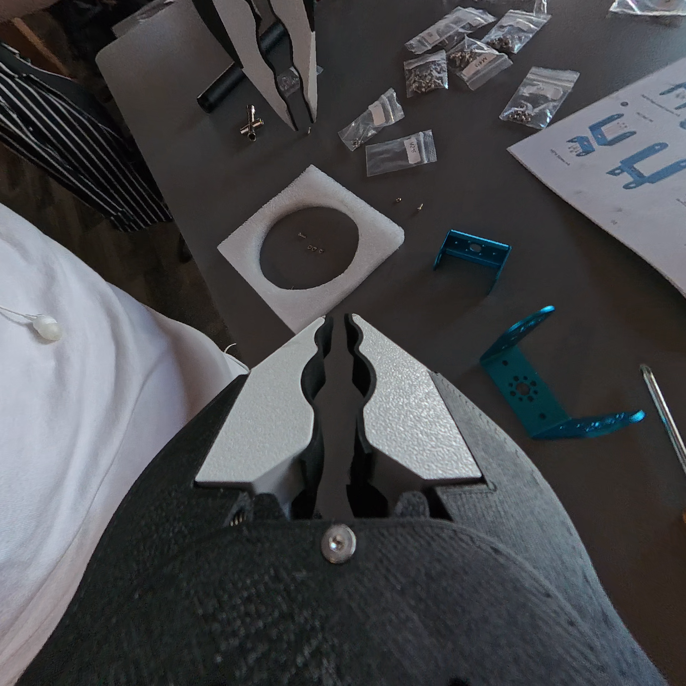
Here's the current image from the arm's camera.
### What is the depth value of the spot at (408,444)?
1. 7.2 cm 2. 4.4 cm
1.

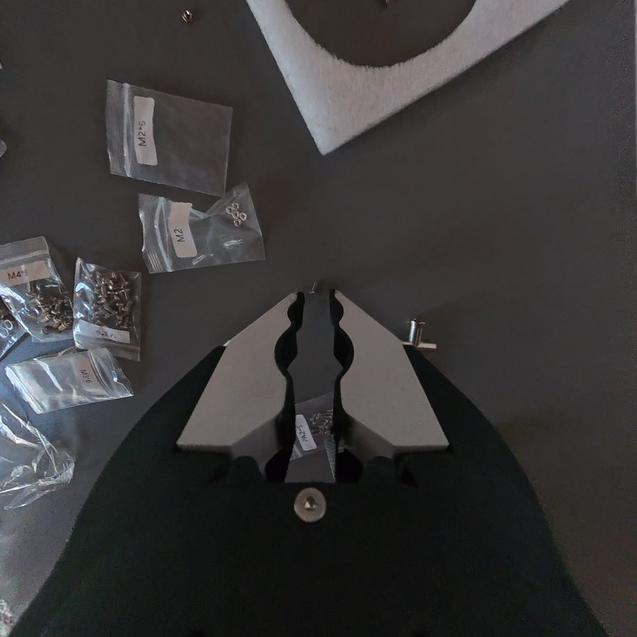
### What is the depth value of the spot at (260,283)?
1. 15.7 cm 2. 29.2 cm 3. 8.4 cm
1.

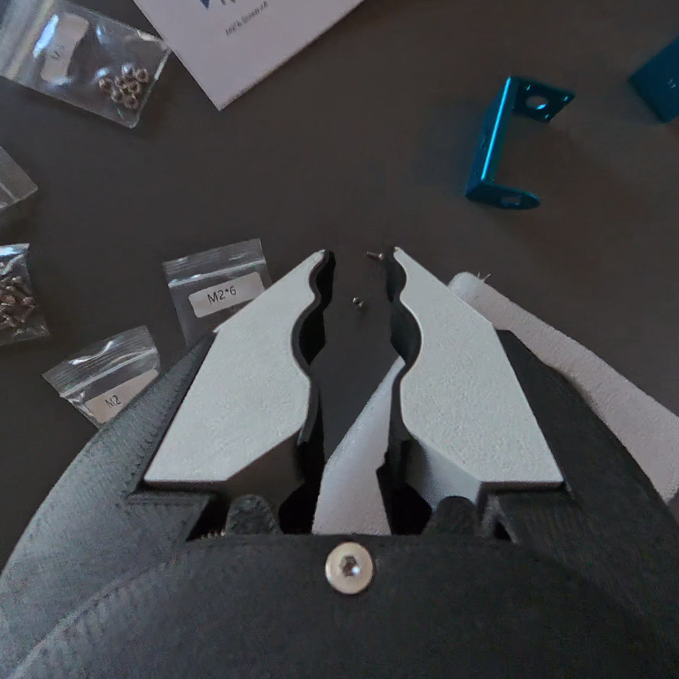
### What is the depth value of the spot at (133,42)?
1. 15.7 cm 2. 9.8 cm
1.

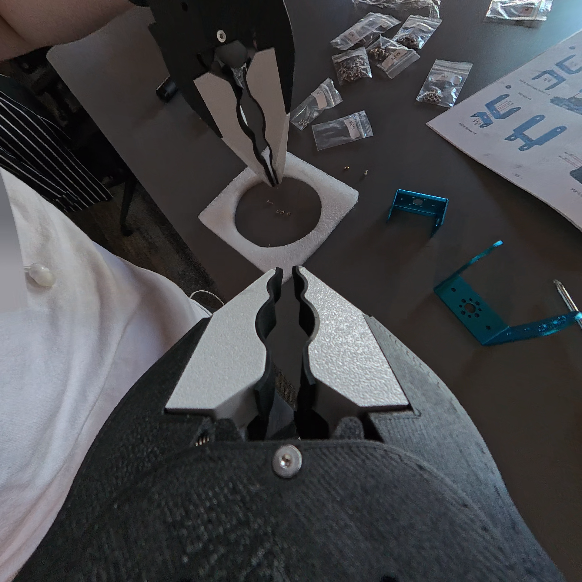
### What is the depth value of the spot at (111,222)?
1. 337.1 cm 2. 172.9 cm
2.

